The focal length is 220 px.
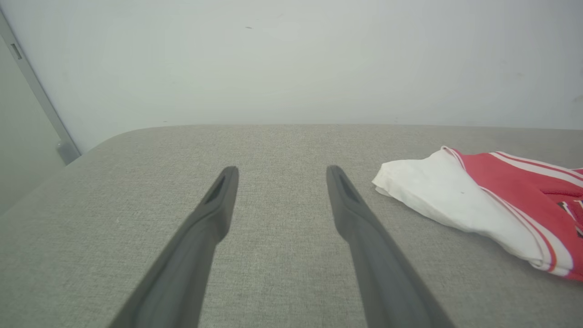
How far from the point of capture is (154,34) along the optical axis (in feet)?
1.669

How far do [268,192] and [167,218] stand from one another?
10.9 centimetres

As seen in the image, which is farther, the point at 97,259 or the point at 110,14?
the point at 110,14

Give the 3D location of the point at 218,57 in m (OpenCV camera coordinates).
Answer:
(-0.169, -0.240, 0.530)

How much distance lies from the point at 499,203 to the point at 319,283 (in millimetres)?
188

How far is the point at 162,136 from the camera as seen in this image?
0.404 m

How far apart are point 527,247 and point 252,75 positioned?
0.549m

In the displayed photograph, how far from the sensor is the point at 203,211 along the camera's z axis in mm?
77

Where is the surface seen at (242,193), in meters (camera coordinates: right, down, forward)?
(-0.054, 0.042, 0.258)

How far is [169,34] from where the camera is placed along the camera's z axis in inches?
20.00

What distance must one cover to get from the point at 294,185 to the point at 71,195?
11.30 inches

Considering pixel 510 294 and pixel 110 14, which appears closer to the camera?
pixel 510 294

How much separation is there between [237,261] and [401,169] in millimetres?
201

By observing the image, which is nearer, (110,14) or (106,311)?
(106,311)

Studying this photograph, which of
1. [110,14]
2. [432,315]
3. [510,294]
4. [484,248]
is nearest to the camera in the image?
[432,315]

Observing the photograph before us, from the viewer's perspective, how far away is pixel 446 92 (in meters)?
0.543

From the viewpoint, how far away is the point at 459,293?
0.539ft

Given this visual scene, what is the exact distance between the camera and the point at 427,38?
0.482 m

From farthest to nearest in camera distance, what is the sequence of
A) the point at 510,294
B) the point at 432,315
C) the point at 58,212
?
the point at 58,212
the point at 510,294
the point at 432,315

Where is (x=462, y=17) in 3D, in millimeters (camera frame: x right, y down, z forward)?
(374, -302, 455)

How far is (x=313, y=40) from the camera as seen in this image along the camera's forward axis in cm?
49.9

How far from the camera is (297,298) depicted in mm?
167

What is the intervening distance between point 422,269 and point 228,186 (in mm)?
183
